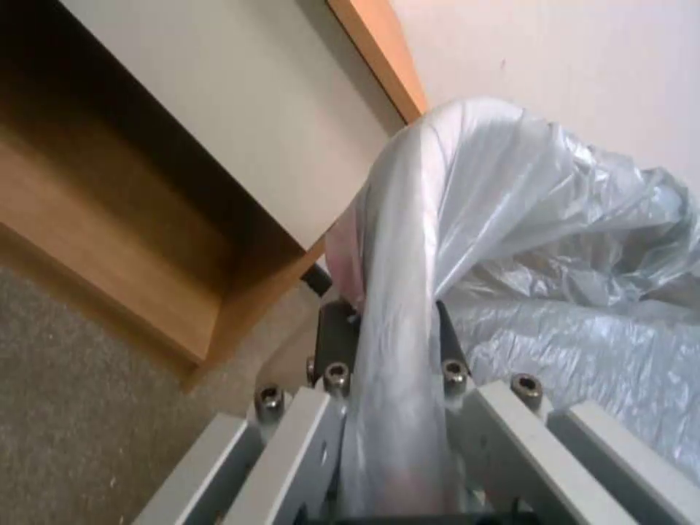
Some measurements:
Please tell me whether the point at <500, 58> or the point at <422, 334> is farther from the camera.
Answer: The point at <500, 58> is deeper.
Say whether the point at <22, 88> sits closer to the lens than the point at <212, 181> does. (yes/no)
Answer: Yes.
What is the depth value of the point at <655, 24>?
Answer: The depth is 56.9 cm.
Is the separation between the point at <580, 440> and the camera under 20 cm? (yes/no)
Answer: Yes.
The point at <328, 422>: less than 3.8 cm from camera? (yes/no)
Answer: No.
